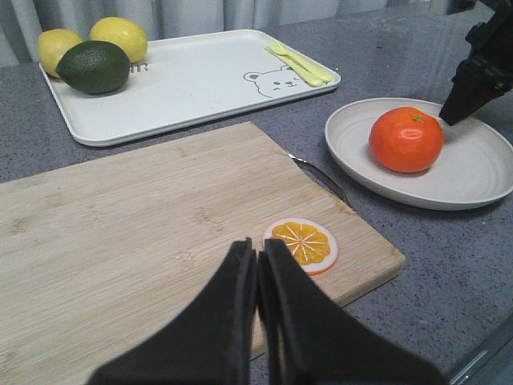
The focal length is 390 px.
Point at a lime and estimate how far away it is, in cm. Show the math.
Pixel: (93, 67)
Opposite edges: (92, 41), (92, 93)
Apparent span = 93 - 41 = 52 px
Real span ~ 6.3 cm
Distance = focal length * real span / apparent span = 390 * 6.3 / 52 = 47.2 cm
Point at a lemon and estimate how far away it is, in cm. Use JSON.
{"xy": [120, 31], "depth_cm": 56.0}
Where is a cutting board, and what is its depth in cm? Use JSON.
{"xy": [113, 241], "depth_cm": 30.5}
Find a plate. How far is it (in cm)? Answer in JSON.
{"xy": [470, 176], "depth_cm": 42.7}
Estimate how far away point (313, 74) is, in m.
0.60
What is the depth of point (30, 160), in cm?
40.5
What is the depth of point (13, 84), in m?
0.54
